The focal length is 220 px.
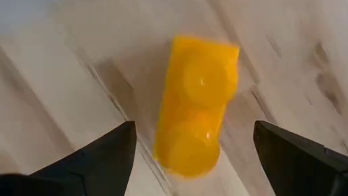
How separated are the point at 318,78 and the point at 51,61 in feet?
0.561

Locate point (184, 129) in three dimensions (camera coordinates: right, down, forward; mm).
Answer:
(4, 13, 93)

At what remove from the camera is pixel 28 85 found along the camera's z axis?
0.467 feet

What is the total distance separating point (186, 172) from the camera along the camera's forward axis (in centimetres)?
9.8

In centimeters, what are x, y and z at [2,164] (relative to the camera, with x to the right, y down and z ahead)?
(-12.1, 4.7, 15.6)

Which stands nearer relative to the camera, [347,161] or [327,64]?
[347,161]

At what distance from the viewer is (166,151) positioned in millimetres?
97

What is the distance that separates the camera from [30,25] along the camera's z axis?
0.133m

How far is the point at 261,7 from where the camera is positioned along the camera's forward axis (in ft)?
0.425

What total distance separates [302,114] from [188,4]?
0.103 metres

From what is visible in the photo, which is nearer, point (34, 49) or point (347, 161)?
point (347, 161)

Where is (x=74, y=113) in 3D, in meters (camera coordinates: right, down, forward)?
(-0.066, 0.010, 0.146)

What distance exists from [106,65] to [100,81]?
0.011m

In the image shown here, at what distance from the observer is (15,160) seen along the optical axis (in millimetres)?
155

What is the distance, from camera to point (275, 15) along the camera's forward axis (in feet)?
0.428

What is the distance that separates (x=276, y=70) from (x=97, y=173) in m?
0.120

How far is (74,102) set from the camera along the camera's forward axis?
0.145 m

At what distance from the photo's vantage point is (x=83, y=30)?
5.27 inches

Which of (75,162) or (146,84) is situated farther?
(146,84)

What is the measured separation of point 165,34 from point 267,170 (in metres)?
0.092

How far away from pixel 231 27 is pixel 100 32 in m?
0.080
